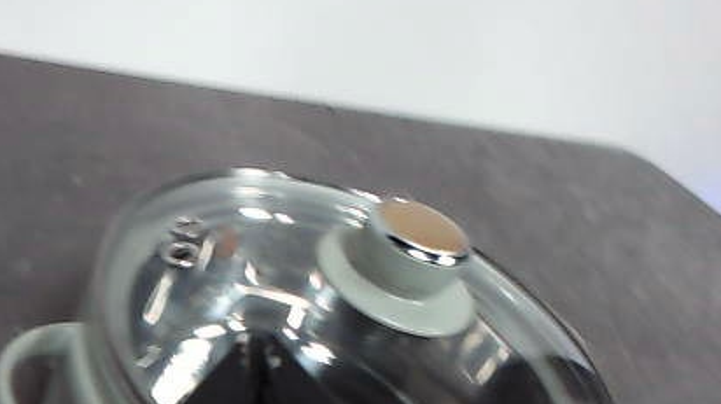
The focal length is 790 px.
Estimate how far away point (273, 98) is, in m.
0.92
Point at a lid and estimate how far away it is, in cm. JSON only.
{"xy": [417, 333], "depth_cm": 31.0}
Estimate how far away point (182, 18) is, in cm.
84.2
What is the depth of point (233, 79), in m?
0.91
